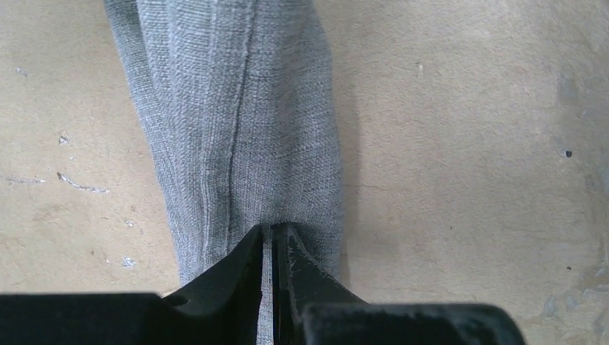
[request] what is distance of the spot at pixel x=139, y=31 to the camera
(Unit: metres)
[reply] The camera is 0.135 metres from the spot at pixel x=139, y=31.
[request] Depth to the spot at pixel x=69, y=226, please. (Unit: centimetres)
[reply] It's 18.5 centimetres away.
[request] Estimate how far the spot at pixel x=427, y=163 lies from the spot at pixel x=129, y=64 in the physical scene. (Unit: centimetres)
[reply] My estimate is 12.8 centimetres.
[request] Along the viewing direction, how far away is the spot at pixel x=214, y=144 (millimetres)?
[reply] That's 122 millimetres.
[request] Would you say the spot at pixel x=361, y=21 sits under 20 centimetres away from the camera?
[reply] Yes.
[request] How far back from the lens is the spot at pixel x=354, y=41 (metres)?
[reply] Roughly 0.135 metres from the viewpoint.
